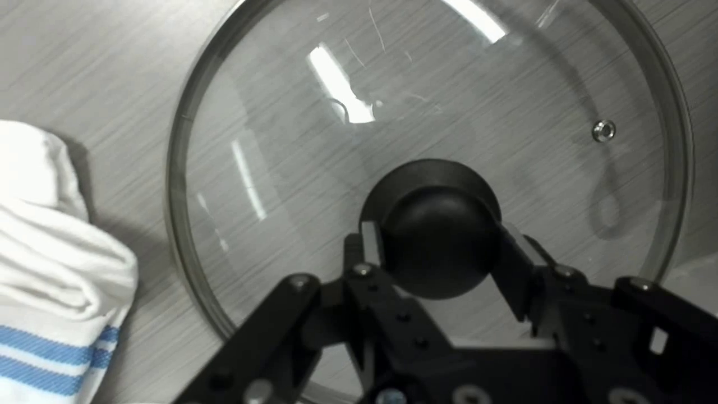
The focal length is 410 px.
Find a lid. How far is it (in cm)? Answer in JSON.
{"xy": [343, 88], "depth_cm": 20.5}
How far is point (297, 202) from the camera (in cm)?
21.9
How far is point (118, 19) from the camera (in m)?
0.191
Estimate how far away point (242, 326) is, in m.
0.101
